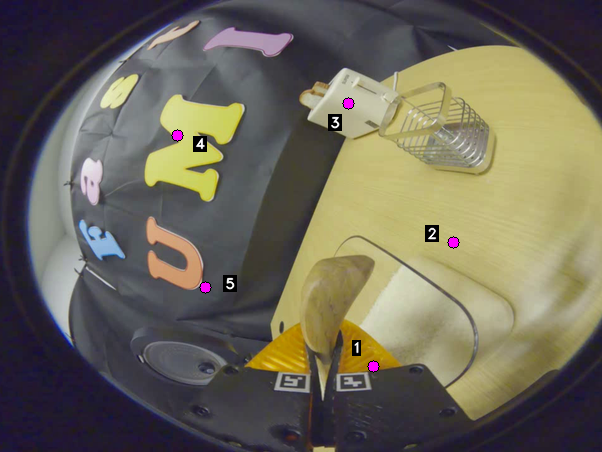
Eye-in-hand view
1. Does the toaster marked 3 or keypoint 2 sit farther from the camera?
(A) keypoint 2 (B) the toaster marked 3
B
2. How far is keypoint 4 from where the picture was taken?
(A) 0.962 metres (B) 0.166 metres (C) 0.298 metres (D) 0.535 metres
D
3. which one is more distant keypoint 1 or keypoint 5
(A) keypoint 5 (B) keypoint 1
A
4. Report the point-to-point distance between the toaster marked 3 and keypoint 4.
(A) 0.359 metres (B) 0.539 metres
B
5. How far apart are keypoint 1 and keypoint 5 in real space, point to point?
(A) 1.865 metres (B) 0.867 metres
B
